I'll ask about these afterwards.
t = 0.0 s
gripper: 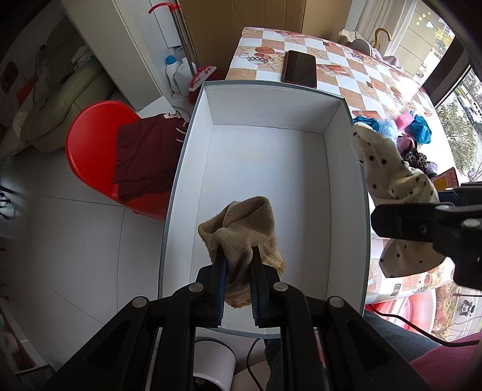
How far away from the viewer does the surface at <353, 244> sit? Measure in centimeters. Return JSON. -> {"result_cm": 17.9}
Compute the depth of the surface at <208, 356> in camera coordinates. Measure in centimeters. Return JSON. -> {"result_cm": 56.2}
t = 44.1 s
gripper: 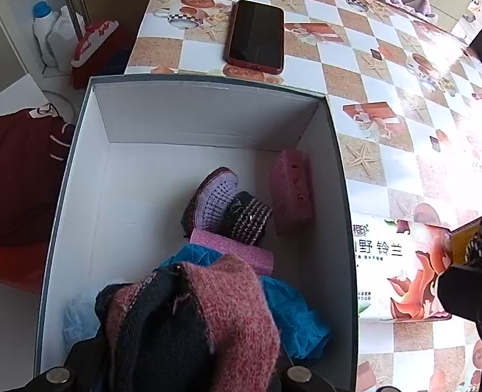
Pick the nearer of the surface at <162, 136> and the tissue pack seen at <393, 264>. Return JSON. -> {"result": "tissue pack seen at <393, 264>"}
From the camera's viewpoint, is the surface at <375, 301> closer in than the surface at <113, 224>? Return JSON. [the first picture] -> {"result": true}
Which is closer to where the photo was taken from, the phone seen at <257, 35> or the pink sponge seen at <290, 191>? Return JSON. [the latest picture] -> {"result": "pink sponge"}
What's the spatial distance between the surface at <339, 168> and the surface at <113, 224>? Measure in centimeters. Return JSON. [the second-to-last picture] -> {"result_cm": 105.4}
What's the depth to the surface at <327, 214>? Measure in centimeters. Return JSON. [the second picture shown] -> {"result_cm": 25.5}
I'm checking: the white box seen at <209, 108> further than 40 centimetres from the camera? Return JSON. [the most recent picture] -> {"result": false}
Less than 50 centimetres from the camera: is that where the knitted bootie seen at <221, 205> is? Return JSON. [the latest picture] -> {"result": true}
